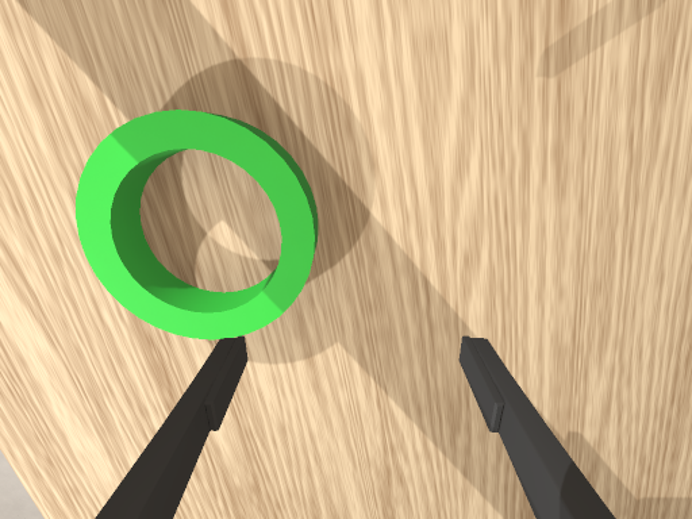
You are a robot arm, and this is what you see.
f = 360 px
Check whether the distance from the camera to the point at x=635, y=266 exceeds 0.1 m. Return a boolean. -> True
I want to know how far the point at x=104, y=18 is from the point at x=356, y=175. -> 0.127 m.
How far back from the lens is the point at x=134, y=93? -> 0.162 m.
What's the distance to the point at x=473, y=79 from the camera position? -> 0.160 m.
What's the distance from my viewpoint to the point at x=356, y=175? -> 0.174 m.
What's the as-the-crow-flies distance from the point at x=134, y=93 to the point at x=498, y=216? -> 0.183 m.
How far away from the viewer does the point at x=352, y=58 sit? -> 0.158 m.
What distance is the point at x=498, y=216 from the camera at? -> 0.181 m.
